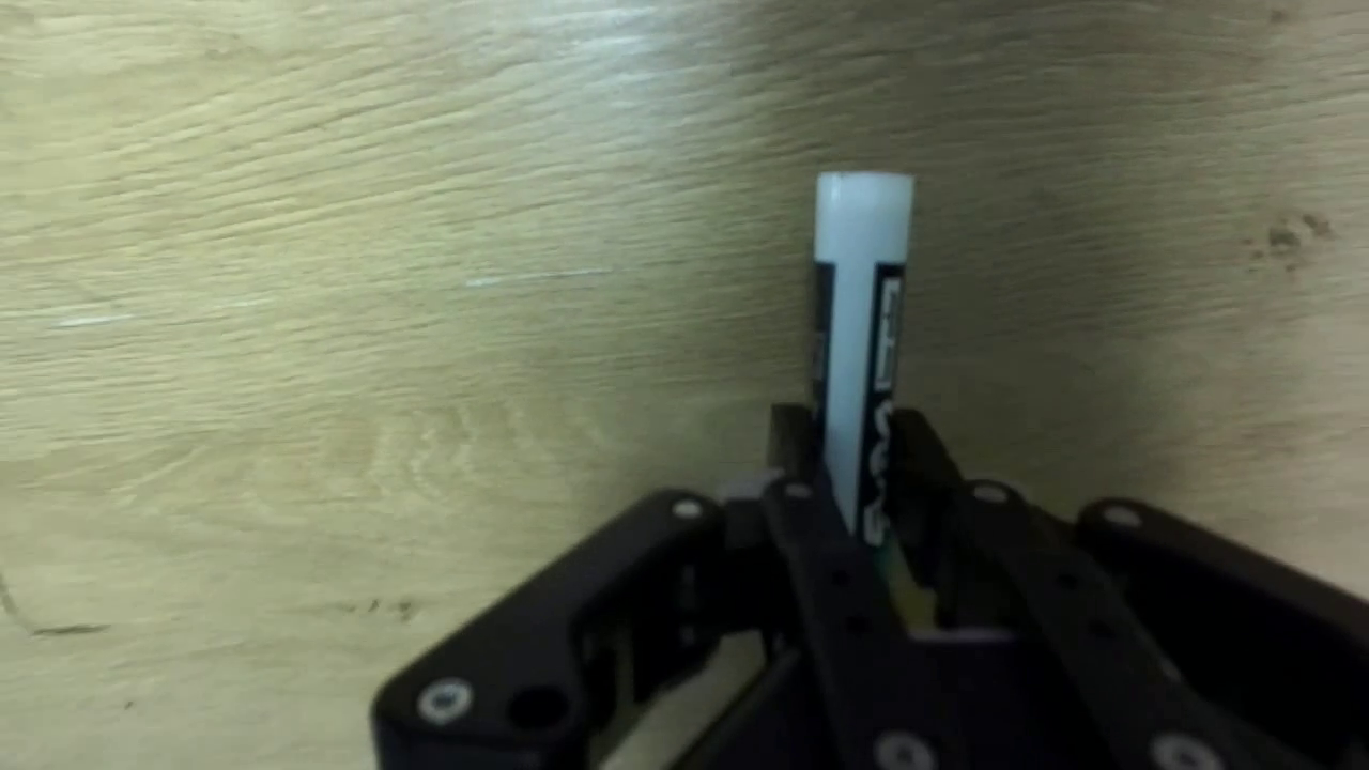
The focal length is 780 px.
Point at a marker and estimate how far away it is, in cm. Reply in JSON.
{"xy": [862, 199], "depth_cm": 14.6}
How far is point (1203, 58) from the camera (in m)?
0.223
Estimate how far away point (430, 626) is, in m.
0.284
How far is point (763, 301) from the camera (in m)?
0.246
